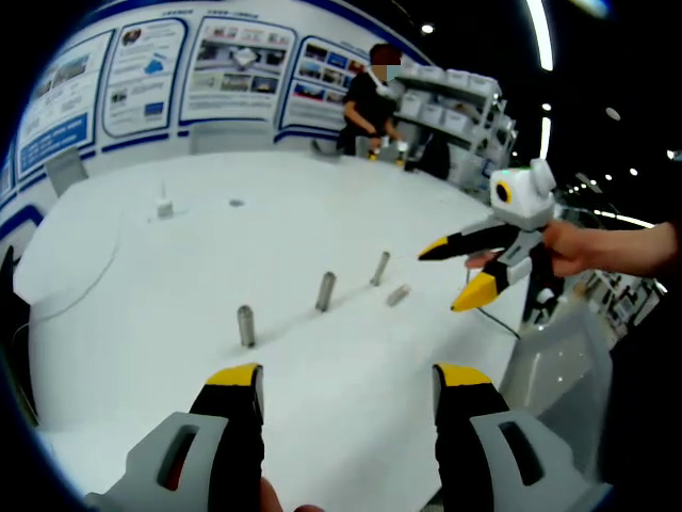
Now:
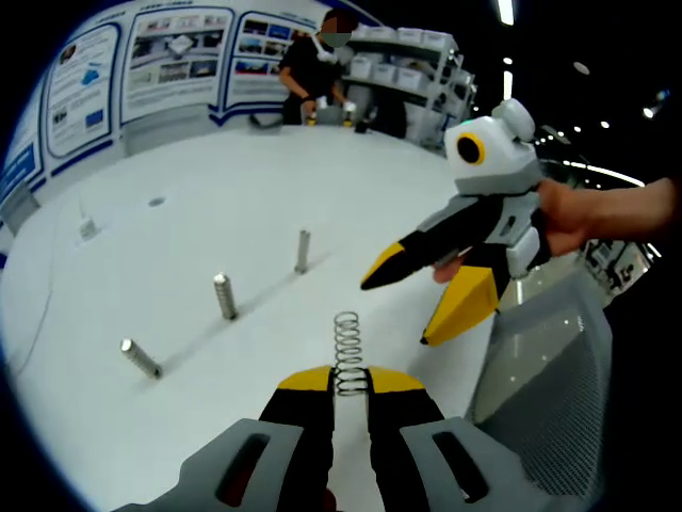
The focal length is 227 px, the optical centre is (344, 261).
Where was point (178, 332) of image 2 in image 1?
[273, 313]
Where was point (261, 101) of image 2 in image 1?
[315, 126]
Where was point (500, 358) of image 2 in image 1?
[519, 371]
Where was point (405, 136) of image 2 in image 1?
[447, 177]
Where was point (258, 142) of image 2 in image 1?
[323, 167]
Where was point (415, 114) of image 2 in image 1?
[458, 157]
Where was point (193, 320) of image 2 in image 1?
[288, 306]
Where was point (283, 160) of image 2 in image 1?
[348, 189]
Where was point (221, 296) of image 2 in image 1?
[325, 288]
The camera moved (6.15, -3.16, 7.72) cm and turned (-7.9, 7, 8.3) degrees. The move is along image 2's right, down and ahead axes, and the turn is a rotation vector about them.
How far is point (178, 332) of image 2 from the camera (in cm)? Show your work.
In image 1: (273, 313)
Lens distortion: too large to triangulate
Depth ≈ 18.0 cm
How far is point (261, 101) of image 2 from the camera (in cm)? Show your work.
In image 1: (315, 126)
Lens distortion: too large to triangulate
Depth ≈ 182.4 cm
